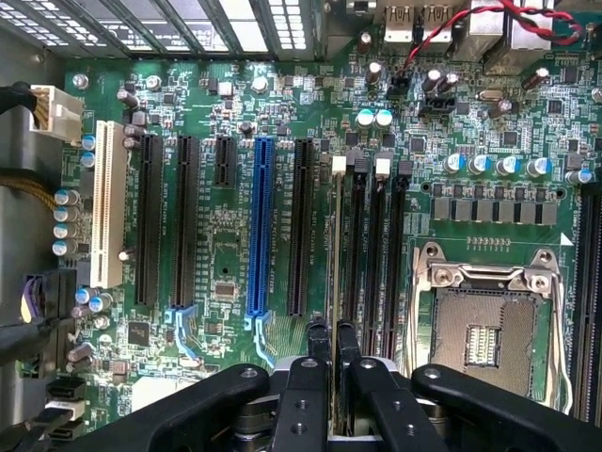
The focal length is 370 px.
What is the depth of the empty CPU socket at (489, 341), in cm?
18.7
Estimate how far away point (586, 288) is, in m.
0.18
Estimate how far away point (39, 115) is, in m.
0.17
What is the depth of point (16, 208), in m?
0.18
